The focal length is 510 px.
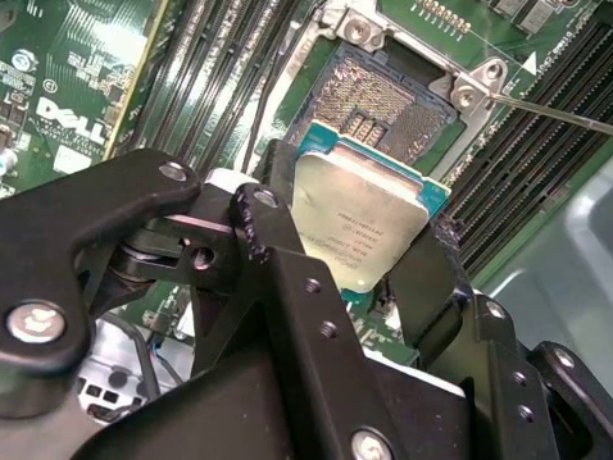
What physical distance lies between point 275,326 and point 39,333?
3.3 cm

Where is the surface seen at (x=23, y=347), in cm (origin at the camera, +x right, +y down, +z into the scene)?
(-3.3, 1.4, 5.9)

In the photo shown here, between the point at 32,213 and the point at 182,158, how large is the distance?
0.416ft

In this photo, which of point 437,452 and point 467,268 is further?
point 467,268

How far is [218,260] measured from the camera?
0.352 ft

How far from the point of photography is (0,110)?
0.640ft

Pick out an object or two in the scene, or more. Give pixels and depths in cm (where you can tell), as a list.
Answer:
- cpu (362, 219): 14.8 cm
- thin locking lever (567, 118)

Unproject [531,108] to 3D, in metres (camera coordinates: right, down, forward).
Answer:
(0.071, -0.039, 0.159)

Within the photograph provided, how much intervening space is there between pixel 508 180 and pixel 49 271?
177mm

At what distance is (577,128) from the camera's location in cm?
19.0

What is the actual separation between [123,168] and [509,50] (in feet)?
0.467

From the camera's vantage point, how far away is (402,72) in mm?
181

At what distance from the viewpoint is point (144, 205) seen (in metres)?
0.093

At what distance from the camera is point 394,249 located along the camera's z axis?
152 mm

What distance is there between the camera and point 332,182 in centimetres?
14.3

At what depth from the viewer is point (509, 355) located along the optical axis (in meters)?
0.100

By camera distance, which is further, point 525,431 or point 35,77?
point 35,77

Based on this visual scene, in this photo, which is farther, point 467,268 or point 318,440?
point 467,268
